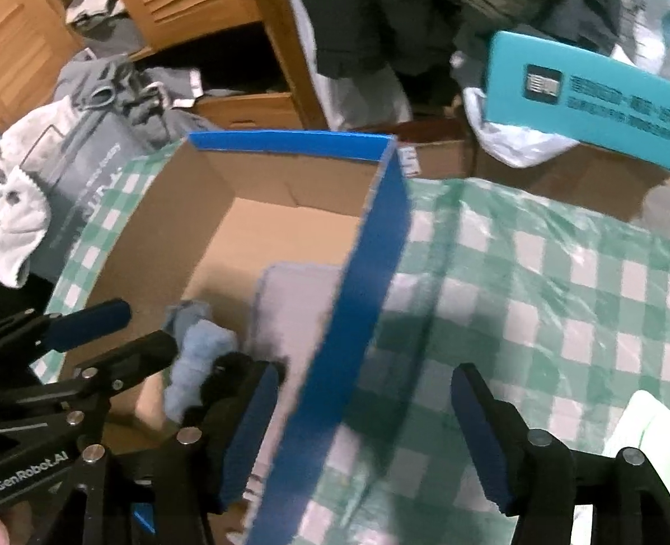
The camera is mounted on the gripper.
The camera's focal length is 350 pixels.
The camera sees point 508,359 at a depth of 0.242 m.
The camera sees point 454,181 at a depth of 0.312 m.
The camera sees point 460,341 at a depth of 0.253 m.
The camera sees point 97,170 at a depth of 0.510 m.
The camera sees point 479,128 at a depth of 0.430 m.
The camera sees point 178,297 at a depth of 0.355 m.
